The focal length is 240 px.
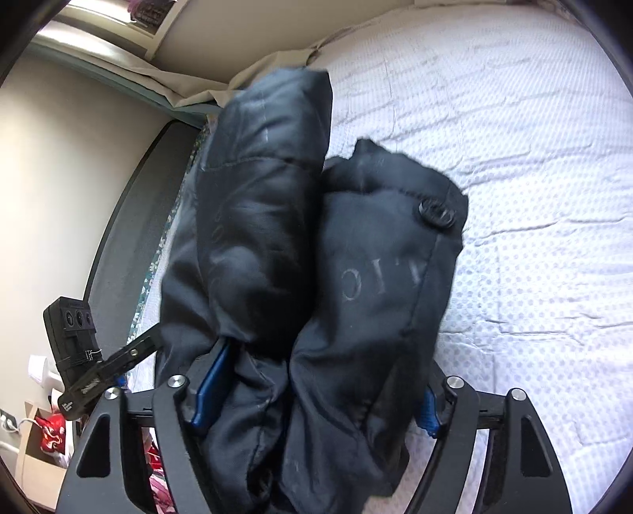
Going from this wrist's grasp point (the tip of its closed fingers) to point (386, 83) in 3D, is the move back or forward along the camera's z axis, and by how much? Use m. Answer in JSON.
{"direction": "forward", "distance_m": 0.124}

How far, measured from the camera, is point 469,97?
158mm

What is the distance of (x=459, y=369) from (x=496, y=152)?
16.1cm

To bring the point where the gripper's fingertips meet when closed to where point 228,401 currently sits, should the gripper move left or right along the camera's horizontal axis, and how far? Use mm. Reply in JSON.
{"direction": "left", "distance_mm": 32}

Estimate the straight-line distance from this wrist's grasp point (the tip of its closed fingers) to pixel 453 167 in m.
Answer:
0.164

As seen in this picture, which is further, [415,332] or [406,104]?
[406,104]

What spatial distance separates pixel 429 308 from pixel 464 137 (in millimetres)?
183

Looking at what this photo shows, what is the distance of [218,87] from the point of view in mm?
699

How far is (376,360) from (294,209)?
0.055m

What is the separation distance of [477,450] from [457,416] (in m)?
0.087

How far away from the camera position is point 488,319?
113 mm

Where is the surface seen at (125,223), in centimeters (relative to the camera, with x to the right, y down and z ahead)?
(-75.8, -18.9, 76.0)

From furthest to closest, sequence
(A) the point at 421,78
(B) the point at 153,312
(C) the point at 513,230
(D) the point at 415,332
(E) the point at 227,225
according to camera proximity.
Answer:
(B) the point at 153,312 > (A) the point at 421,78 > (C) the point at 513,230 > (E) the point at 227,225 > (D) the point at 415,332

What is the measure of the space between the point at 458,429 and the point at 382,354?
0.108 ft

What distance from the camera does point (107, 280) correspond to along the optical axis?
69.3cm

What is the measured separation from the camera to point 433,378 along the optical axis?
74 millimetres

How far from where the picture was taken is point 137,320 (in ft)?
2.470

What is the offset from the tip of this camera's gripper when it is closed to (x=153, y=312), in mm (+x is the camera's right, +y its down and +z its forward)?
(-468, 86, 468)

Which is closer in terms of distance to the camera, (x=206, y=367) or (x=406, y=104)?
(x=206, y=367)

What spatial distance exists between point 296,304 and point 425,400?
57 mm

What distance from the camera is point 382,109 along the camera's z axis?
0.244 m

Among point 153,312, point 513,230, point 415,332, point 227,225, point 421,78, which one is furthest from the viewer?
point 153,312

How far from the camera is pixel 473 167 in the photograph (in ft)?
0.473

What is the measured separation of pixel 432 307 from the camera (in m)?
0.065

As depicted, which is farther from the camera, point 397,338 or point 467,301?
point 467,301

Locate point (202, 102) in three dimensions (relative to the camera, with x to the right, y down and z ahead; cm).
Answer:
(-41.6, -63.0, 68.7)

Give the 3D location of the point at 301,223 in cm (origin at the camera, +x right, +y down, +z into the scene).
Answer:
(-0.4, -1.6, 8.2)
